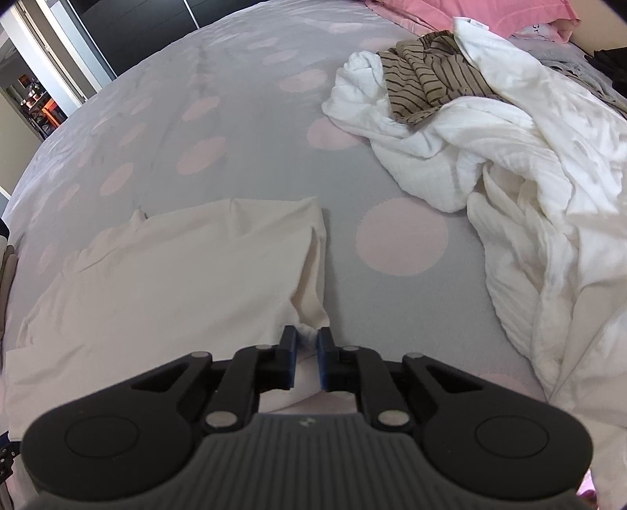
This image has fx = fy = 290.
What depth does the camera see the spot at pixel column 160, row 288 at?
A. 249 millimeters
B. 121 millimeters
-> A
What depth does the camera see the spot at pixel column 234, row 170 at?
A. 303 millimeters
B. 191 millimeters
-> A
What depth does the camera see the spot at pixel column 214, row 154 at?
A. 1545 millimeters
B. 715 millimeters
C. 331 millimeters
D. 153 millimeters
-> C
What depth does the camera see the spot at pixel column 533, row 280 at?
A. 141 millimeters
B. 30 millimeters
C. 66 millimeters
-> A
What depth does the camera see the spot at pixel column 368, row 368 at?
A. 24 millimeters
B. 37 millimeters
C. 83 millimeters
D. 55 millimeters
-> C
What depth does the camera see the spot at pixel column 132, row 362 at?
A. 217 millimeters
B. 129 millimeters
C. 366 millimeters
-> A
